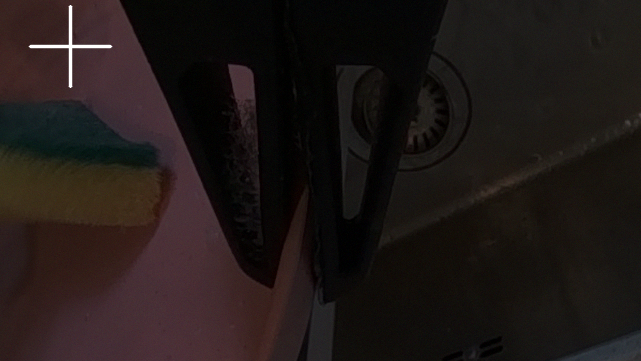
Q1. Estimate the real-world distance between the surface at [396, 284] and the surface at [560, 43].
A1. roughly 0.23m

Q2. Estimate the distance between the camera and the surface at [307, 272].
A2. roughly 0.12m

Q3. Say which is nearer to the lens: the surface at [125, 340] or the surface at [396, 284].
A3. the surface at [125, 340]

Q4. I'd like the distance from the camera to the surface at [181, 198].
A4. roughly 0.19m

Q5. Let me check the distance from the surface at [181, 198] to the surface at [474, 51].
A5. roughly 0.39m

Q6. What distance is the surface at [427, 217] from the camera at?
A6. roughly 0.61m

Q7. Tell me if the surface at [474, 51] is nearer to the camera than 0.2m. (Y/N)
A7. N

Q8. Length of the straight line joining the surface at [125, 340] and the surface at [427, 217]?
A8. roughly 0.45m

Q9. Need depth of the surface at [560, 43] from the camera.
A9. roughly 0.51m

